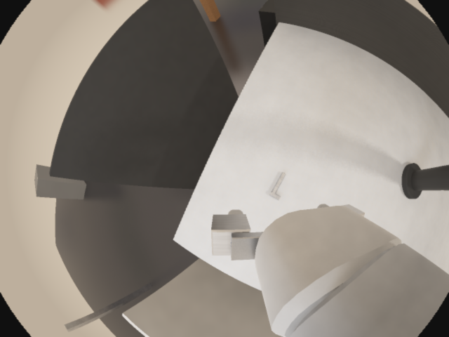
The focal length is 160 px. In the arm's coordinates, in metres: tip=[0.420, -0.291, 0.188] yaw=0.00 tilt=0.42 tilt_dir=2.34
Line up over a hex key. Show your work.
Hex key: pixel (277, 187)
Going straight down, the gripper lands at: (276, 200)
Offset right in the picture ≈ 0.003 m
Offset up in the picture ≈ 0.027 m
Picture right, in the arm's axes = (cos(yaw), sin(yaw)) = (cos(0.00), sin(0.00)) = (1.000, 0.000)
Picture up, in the arm's axes = (-sin(yaw), cos(yaw)) = (0.000, 1.000)
Move = offset right × picture right + offset up × picture up = 0.003 × (1.000, 0.000) + 0.027 × (0.000, 1.000) = (0.003, 0.027) m
Goal = tip + move = (0.420, -0.291) + (0.003, 0.027) = (0.423, -0.264) m
Distance to move = √(0.003² + 0.027²) = 0.027 m
Lined up before moving (within 0.02 m)? 0.027 ≥ 0.02, so no
